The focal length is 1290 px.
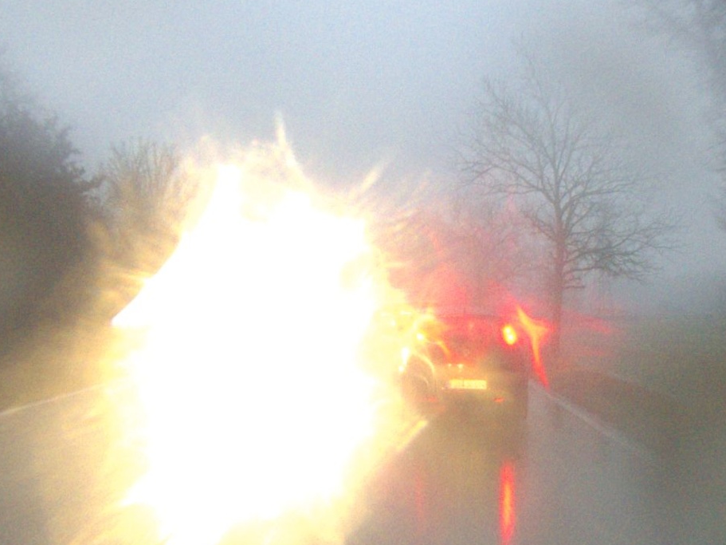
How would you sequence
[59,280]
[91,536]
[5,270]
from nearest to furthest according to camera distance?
[91,536] < [5,270] < [59,280]

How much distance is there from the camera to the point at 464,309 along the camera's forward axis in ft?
52.9

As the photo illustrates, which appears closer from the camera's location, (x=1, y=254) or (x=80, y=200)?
(x=1, y=254)

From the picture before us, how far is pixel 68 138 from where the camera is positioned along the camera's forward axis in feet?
134

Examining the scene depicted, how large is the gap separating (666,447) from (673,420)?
2519 mm

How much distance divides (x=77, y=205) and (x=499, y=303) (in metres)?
26.8

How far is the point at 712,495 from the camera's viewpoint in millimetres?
10313

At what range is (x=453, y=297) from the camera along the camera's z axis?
16059mm

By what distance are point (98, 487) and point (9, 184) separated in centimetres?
3081

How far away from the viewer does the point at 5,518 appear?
9.21 meters

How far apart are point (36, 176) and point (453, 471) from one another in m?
27.5

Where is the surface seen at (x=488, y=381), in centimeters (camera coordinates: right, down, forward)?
(156, 127, 1579)

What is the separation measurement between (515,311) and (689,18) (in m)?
9.43

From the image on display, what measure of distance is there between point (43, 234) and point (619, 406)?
23.4m

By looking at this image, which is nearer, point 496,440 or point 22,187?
point 496,440

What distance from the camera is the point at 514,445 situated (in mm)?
15720

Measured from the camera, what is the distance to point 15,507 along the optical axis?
9.47 m

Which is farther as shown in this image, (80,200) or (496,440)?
(80,200)

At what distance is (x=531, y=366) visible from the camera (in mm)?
15679

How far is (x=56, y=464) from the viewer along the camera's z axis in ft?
39.8

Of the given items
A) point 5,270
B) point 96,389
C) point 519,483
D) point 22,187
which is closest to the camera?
point 519,483

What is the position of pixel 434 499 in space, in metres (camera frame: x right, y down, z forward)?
(0.87, 2.64, 15.64)

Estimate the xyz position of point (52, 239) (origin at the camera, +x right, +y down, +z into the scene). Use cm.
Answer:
(-891, -90, 3780)
